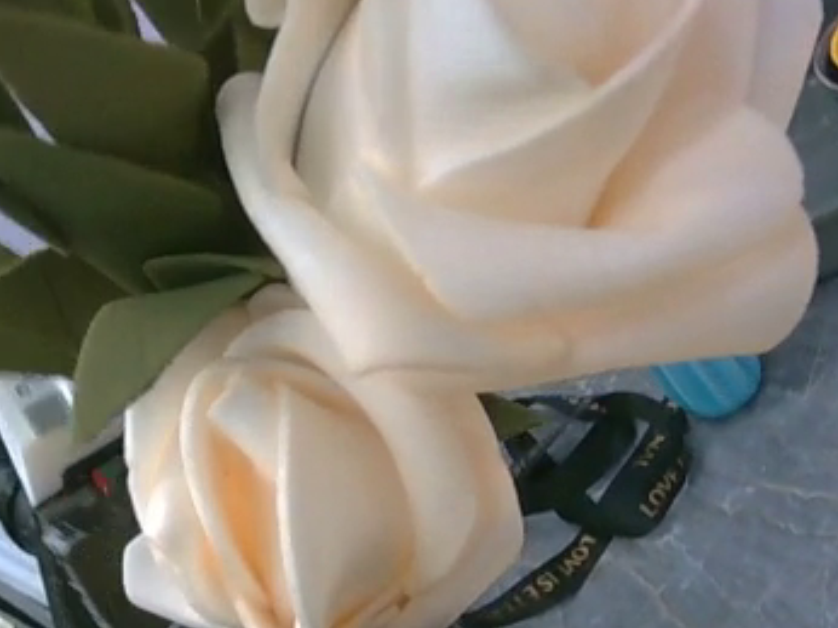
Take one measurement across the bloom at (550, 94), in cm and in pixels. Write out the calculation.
True size: about 5.7 cm
Edges: (226, 88), (795, 99)
Size in pixels = sqrt((795 - 226)^2 + (99 - 88)^2) = 569 px
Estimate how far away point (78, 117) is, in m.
0.10
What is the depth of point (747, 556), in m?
0.50
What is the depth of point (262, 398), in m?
0.10
